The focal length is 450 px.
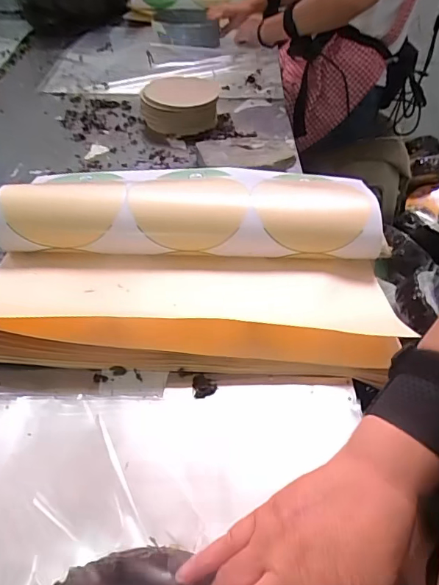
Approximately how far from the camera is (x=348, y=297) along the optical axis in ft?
1.797

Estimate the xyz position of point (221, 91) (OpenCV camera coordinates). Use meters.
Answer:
(0.006, -0.454, 1.063)

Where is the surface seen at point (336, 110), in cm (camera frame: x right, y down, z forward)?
(27.4, -42.3, 108.3)

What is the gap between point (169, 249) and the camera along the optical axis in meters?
0.606

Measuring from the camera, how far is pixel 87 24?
1.409 metres

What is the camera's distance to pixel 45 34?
1336 mm

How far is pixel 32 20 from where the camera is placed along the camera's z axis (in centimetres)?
136.4

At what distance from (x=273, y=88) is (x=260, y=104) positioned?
82 millimetres

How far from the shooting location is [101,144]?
0.870m

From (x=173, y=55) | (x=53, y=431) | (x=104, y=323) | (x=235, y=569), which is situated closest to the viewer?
(x=235, y=569)

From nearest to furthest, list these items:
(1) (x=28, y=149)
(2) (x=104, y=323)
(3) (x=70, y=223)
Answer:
1. (2) (x=104, y=323)
2. (3) (x=70, y=223)
3. (1) (x=28, y=149)

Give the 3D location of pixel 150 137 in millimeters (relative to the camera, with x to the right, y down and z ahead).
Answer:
(-134, -302, 917)

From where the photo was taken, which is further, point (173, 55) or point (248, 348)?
point (173, 55)

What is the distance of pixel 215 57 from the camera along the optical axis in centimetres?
101.8

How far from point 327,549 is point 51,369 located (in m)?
0.351

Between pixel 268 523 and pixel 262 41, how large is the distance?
1002mm

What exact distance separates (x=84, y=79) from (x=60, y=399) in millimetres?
886

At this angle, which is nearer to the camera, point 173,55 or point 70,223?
point 70,223

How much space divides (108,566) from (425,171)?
135.8cm

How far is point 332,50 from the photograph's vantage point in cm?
101.1

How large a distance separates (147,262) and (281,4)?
1.049m

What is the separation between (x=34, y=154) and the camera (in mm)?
844
